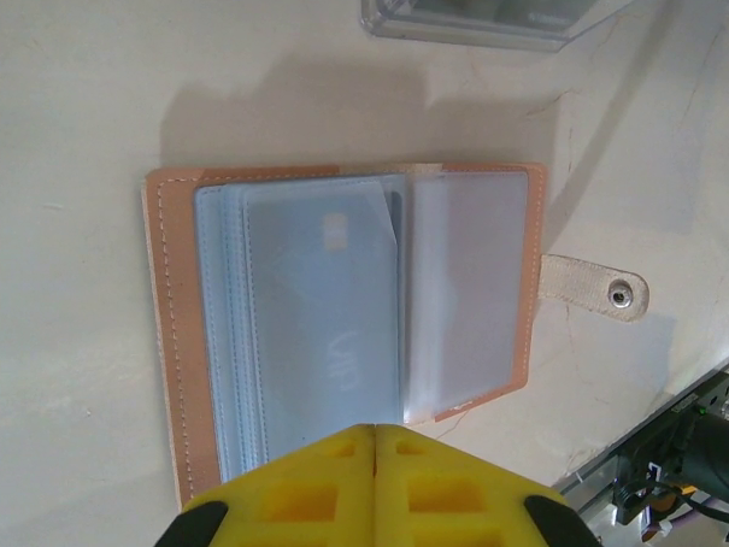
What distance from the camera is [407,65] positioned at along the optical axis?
16.0 centimetres

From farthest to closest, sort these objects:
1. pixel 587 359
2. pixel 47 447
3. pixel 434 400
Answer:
pixel 587 359
pixel 434 400
pixel 47 447

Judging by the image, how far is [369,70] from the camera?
0.152 metres

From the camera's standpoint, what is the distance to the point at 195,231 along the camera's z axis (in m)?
0.122

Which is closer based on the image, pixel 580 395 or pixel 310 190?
pixel 310 190

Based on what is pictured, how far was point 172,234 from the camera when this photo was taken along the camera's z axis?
120 millimetres

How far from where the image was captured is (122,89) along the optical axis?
0.369 ft

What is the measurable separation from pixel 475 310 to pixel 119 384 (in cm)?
12.8

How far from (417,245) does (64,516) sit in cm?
13.0

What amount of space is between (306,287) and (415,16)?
0.098 meters

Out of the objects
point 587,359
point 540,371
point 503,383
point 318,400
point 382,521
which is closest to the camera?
point 382,521

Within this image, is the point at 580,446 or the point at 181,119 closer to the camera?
the point at 181,119

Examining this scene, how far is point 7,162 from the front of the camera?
103 millimetres

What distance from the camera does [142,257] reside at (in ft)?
0.404

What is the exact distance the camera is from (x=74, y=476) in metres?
0.124

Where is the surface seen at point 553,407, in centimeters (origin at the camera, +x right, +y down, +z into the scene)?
(10.8, 7.7, 26.9)

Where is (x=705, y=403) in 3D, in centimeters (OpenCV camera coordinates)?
(30.2, 11.5, 41.2)

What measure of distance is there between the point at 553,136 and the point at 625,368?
0.608 feet

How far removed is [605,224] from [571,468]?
0.514ft

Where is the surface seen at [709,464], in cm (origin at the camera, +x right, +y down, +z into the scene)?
(26.3, 14.6, 35.5)

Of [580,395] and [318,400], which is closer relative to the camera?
[318,400]

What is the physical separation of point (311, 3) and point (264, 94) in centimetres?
3.0

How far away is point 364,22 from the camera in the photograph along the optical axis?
0.147 meters
